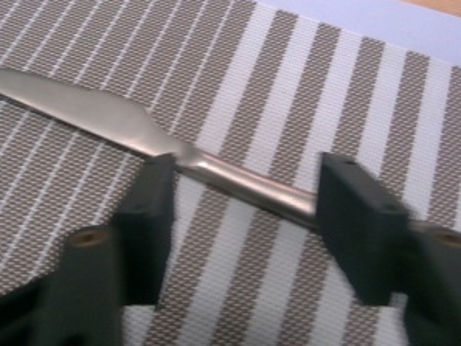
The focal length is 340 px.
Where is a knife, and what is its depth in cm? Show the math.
Location: (93, 109)
Edge pixels: (127, 147), (144, 110)
Span in pixels = sqrt((144 - 127)^2 + (147 - 110)^2) = 41 px
Physical span ≈ 1.8 cm
Distance from the camera = focal length * physical span / span in pixels = 340 * 1.8 / 41 = 14.9 cm
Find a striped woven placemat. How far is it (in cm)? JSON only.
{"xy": [267, 86], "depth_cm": 15.8}
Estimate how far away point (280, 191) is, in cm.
13.8
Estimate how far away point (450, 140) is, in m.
0.15
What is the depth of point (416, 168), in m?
0.15
